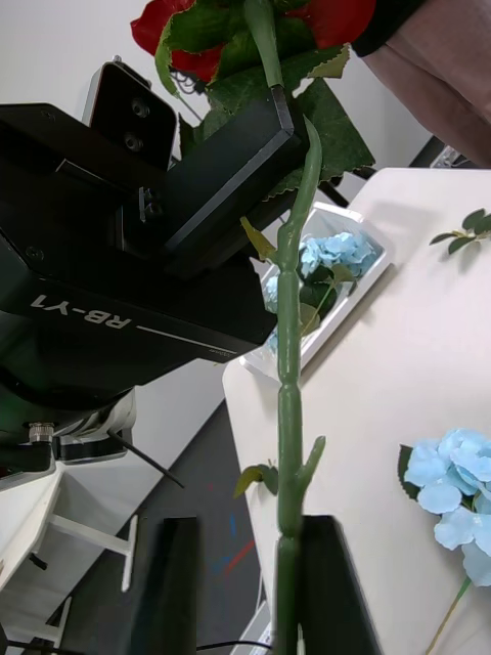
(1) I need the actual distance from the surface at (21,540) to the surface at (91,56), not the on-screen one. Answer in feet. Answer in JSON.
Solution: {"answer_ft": 9.9}
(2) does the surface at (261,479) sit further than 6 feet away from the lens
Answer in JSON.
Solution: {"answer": false}
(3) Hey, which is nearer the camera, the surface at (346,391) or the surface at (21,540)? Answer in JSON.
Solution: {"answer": "surface at (346,391)"}
